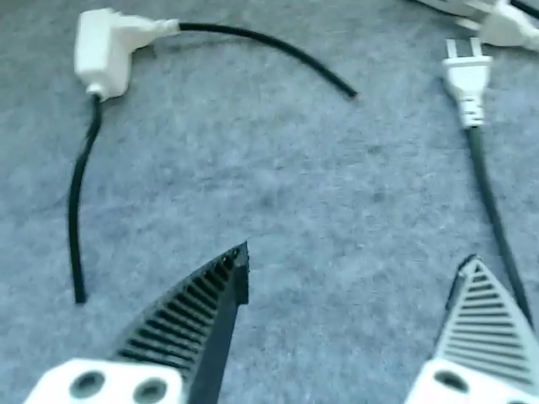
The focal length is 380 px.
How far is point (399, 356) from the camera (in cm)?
16.8
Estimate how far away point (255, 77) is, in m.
0.23
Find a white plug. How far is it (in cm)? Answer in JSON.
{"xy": [109, 35], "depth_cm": 23.0}
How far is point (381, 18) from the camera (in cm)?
23.3
